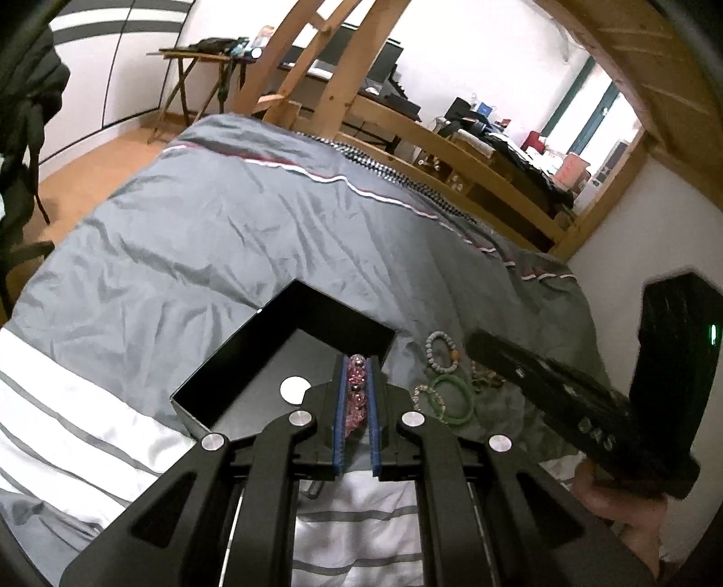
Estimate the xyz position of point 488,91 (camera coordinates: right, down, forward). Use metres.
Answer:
(0.923, -1.489, 1.409)

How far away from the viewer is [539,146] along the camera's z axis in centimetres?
134.3

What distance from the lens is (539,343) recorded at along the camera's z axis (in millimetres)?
514

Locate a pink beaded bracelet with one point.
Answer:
(354,398)

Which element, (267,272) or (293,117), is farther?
(293,117)

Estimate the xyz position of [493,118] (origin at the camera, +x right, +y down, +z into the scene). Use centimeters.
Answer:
(97.5, -132.4, 152.8)

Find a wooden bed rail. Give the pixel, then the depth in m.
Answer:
(452, 149), 0.794 m

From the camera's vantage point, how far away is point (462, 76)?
1390mm

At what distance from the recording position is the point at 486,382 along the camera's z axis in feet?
1.279

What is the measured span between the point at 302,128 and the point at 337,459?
37.06 inches

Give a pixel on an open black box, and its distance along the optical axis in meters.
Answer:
[253,357], 0.253 meters

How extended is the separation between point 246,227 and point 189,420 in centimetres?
27.5

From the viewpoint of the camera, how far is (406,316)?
0.385m

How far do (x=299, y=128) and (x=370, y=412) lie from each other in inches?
36.59

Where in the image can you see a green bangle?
[452, 400]

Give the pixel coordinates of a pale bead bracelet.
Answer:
[440, 352]

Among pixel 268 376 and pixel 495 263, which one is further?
pixel 495 263

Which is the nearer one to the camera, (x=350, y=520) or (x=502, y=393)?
(x=350, y=520)

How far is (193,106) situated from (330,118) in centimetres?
185.8

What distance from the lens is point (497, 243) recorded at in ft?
2.211

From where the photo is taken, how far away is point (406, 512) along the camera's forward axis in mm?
211

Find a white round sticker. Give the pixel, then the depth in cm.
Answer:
(293, 389), 25.5 cm

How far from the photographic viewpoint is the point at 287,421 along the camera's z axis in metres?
0.076
